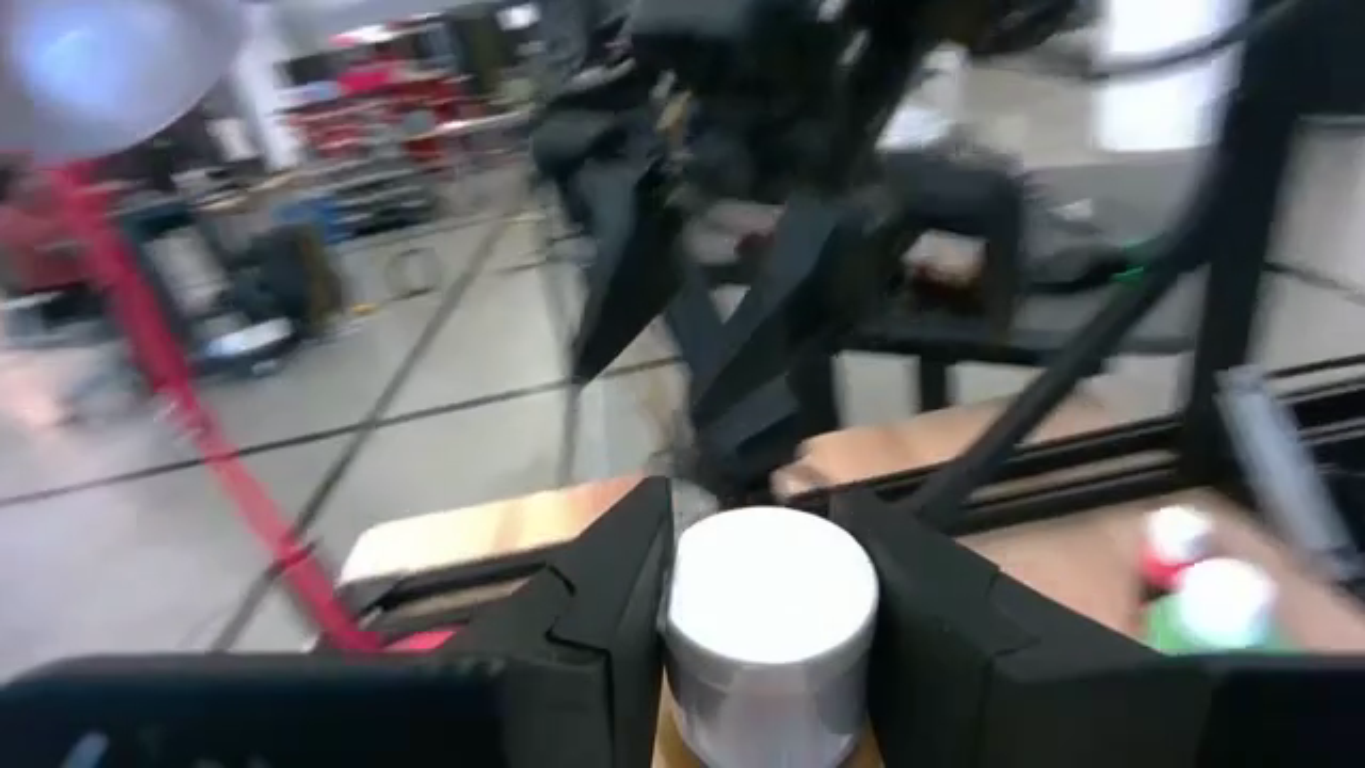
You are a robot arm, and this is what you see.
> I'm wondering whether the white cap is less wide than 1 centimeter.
No.
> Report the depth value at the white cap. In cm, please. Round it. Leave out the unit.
8
